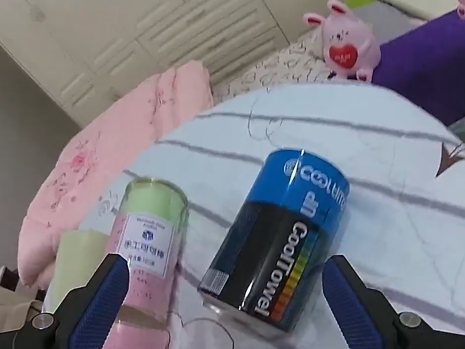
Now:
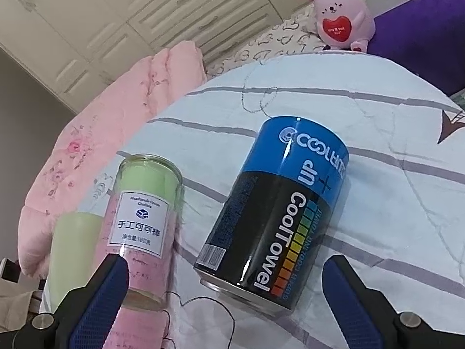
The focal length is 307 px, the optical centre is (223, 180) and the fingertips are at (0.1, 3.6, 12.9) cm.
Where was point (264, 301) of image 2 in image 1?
[264, 324]
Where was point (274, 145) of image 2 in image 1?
[279, 177]
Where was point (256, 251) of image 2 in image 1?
[257, 278]
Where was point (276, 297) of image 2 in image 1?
[275, 321]
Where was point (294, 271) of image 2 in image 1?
[293, 297]
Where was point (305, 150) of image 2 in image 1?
[307, 184]
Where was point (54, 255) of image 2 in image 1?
[58, 270]
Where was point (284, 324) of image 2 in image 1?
[282, 346]
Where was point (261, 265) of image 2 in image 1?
[262, 291]
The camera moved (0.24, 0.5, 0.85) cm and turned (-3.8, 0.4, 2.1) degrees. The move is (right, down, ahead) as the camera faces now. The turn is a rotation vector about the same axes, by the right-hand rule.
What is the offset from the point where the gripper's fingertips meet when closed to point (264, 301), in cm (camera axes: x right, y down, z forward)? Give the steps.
In image 1: (264, 324)
Lens distortion: too large to triangulate
Estimated depth ≈ 15.0 cm
Right of the camera ≈ 2.1 cm
Down from the camera ≈ 6.3 cm
Offset = (right, down, depth) - fingertips = (2.1, 6.3, 15.0) - (0.1, 3.6, 12.9) = (2.0, 2.7, 2.1) cm
Between the fingers? no
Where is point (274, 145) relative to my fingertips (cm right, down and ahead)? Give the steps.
In image 1: (279, 177)
Lens distortion: small
With the camera's turn undone = (279, 177) rotated by (3.8, -0.4, -2.1) degrees = (276, 155)
Disparity in y = 155 - 145 = 10 px
Pixels from centre = 155 - 180 = -25 px
Depth = (focal length * move down - pixels from centre * move ahead) / disparity = (307 * 0.5 - (-25) * 0.85) / 10 = (153.5 - (-21.25)) / 10 = 174.75 / 10 = 17.5 cm
Right of the camera = (x - centre x) * depth / focal length = (274 - 223) * 17.5 / 307 = 2.9 cm
Down from the camera = (y - centre y) * depth / focal length = (145 - 180) * 17.5 / 307 = -2.0 cm
Offset = (right, down, depth) - fingertips = (2.9, -2.0, 17.5) - (0.1, 3.6, 12.9) = (2.8, -5.6, 4.6) cm
Between the fingers? no
